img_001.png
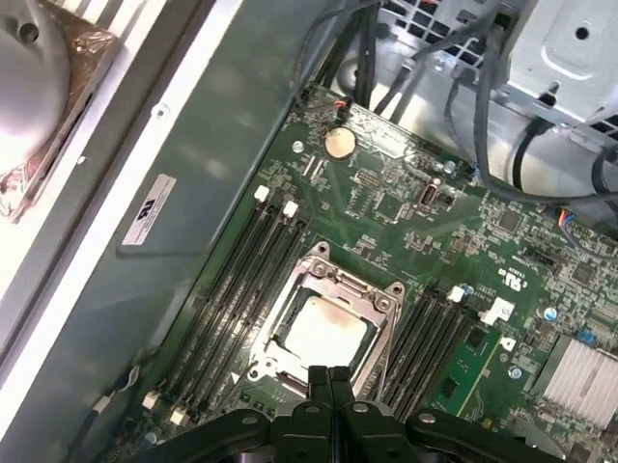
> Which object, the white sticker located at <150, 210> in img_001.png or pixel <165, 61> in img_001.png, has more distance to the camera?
white sticker located at <150, 210> in img_001.png
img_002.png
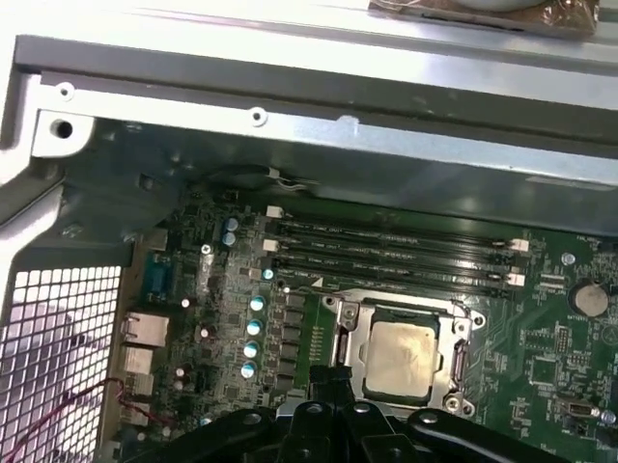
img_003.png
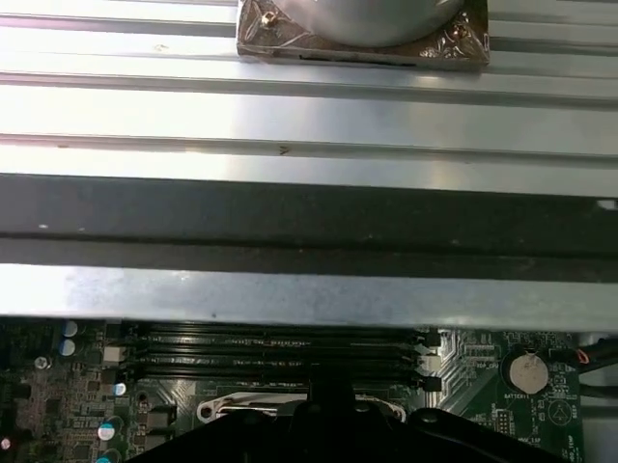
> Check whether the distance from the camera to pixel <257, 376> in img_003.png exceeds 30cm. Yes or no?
No
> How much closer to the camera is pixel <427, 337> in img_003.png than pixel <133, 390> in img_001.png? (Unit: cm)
6.4
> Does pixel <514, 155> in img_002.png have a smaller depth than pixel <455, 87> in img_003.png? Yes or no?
Yes
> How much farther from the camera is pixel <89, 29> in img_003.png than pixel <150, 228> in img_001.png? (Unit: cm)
8.8
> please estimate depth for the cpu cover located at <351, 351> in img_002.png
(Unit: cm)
23.3
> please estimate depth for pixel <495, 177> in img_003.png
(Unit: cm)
23.6
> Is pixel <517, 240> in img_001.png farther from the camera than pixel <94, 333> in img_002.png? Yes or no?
Yes
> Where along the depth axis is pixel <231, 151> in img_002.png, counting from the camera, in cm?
16.7
